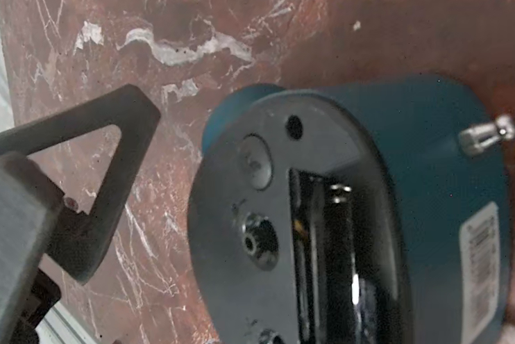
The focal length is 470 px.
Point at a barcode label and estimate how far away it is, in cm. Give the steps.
Pixel: (482, 248)
Endpoints: (479, 211), (480, 332)
Size in the image = sqrt((480 - 479)^2 + (332 - 211)^2) = 121 px
Real size ≈ 2.9 cm
Distance from the camera = focal length * real size / size in the image = 470 * 2.9 / 121 = 11.3 cm
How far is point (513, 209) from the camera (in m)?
0.125
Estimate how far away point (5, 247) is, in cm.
9.7
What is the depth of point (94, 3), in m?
0.289
